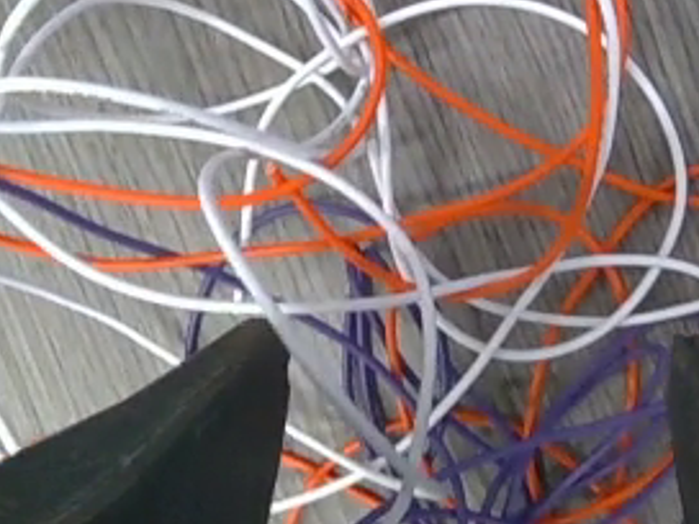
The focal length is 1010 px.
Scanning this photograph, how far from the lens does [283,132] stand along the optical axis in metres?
0.20

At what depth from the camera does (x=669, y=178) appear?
0.571 feet

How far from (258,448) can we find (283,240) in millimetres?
67

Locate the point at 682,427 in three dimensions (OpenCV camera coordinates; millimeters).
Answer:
(48, 24, 140)

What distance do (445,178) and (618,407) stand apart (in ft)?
0.18

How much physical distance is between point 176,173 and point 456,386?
71mm

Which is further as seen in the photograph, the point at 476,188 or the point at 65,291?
the point at 65,291

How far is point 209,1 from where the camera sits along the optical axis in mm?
199

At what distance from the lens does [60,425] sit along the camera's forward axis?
224 mm

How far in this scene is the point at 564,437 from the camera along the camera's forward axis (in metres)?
0.18

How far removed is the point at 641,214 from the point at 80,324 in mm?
118

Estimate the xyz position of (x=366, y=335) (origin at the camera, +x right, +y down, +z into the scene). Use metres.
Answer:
(0.004, 0.014, 0.195)

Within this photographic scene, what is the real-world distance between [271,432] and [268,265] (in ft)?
0.20

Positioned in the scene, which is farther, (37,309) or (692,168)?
(37,309)

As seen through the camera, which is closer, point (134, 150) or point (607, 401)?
point (607, 401)

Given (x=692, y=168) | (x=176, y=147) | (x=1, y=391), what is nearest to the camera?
(x=692, y=168)

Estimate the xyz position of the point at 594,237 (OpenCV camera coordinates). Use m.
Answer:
(0.045, -0.004, 0.180)

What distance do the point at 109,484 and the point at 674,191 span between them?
4.63 inches

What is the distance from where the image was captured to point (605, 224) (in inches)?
7.06

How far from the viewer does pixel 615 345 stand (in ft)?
0.60

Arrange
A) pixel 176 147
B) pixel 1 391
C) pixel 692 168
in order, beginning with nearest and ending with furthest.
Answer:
pixel 692 168
pixel 176 147
pixel 1 391

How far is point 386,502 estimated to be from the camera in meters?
0.20

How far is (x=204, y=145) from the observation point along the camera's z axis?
0.20 meters
